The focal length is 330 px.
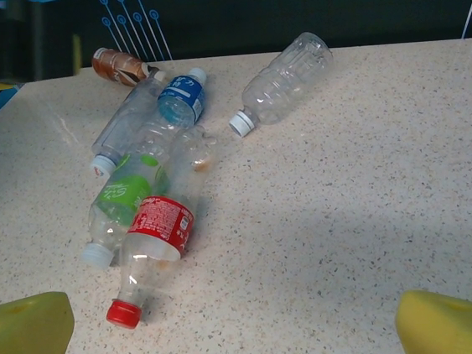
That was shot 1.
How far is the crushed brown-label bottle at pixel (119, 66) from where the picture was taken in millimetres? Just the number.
588

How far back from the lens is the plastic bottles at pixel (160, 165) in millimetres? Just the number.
406

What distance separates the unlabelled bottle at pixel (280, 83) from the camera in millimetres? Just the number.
436

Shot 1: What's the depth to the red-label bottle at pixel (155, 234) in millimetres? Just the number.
321

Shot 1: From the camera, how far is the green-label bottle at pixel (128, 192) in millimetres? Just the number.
369

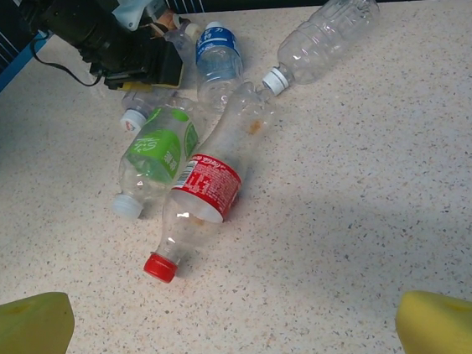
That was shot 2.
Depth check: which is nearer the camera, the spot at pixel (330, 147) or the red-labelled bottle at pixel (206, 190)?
red-labelled bottle at pixel (206, 190)

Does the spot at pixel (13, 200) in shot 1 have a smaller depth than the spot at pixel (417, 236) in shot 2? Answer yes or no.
no

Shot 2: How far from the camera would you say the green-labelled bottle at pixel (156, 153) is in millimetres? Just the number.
367

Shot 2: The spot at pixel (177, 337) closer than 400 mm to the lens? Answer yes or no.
yes

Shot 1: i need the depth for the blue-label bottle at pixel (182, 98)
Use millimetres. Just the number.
464

